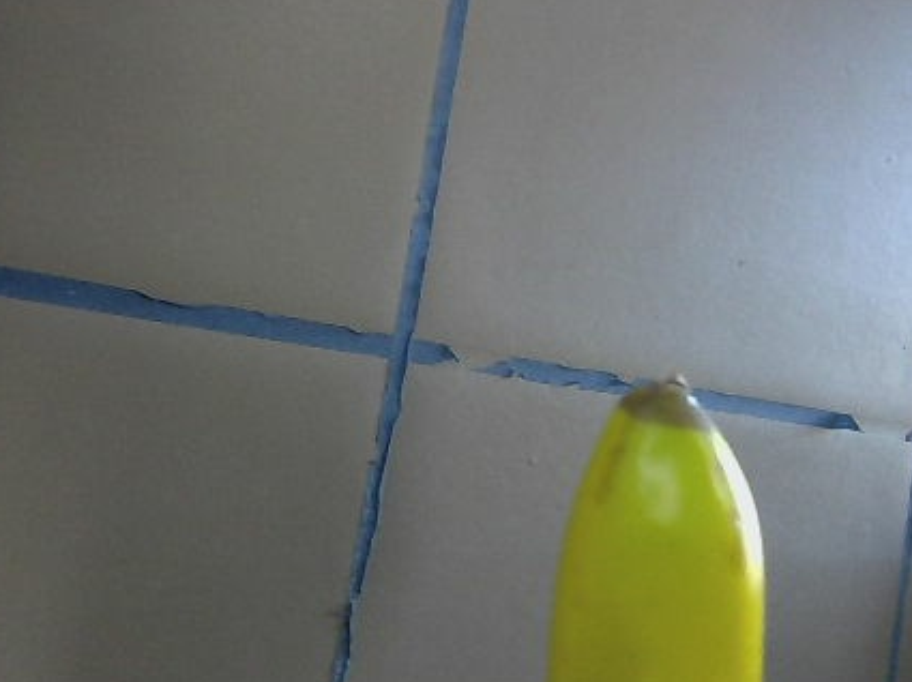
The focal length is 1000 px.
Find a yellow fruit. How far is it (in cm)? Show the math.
Position in the image: (655, 659)
Edge pixels: (558, 573), (763, 594)
Span in the image = sqrt((763 - 558)^2 + (594 - 573)^2) = 206 px
True span ≈ 3.5 cm
Distance from the camera = focal length * true span / span in the image = 1000 * 3.5 / 206 = 17.0 cm
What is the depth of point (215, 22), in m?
0.373
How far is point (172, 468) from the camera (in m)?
0.366
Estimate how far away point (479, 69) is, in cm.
44.0
